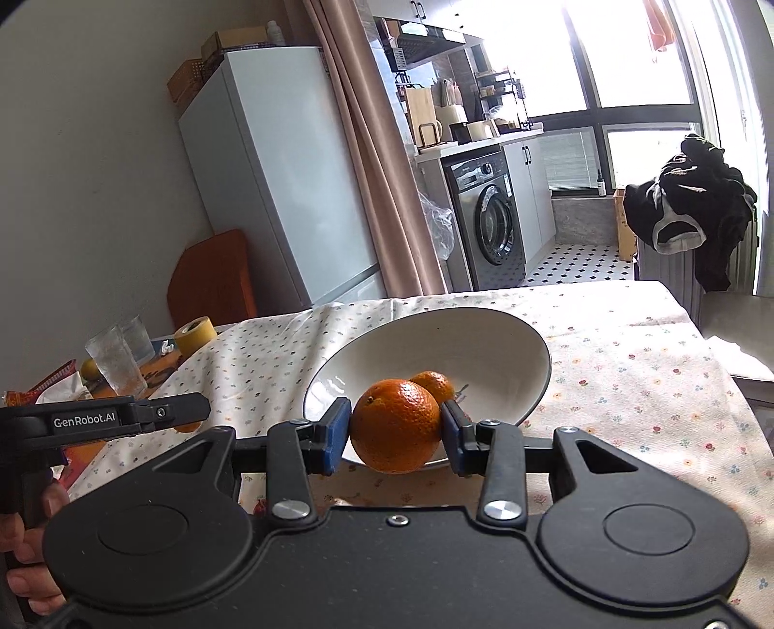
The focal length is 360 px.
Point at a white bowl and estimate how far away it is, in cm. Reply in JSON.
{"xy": [496, 361], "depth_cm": 30.9}
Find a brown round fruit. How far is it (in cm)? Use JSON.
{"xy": [396, 418], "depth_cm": 11.7}
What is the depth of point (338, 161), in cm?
112.5
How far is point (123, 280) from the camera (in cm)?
106.2
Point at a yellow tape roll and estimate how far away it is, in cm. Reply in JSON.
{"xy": [194, 335], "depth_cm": 55.8}
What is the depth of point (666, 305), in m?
0.315
